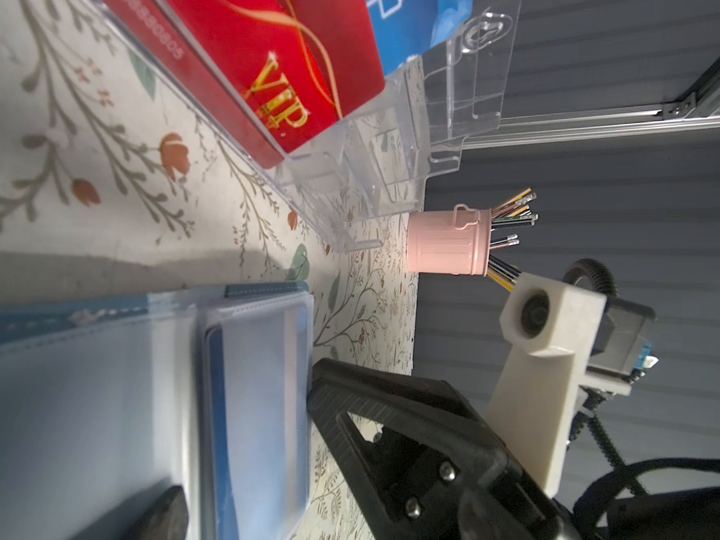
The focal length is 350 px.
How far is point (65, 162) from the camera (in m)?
0.074
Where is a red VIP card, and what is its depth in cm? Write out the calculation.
Position in the image: (244, 31)
Opposite edges: (227, 78), (292, 25)
Size in the image = √((292 - 227)² + (78 - 25)²) = 84 px
Physical size ≈ 2.3 cm
Distance = focal length · physical size / size in the image = 350 · 2.3 / 84 = 9.6 cm
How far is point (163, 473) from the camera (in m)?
0.087
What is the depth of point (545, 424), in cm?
15.2
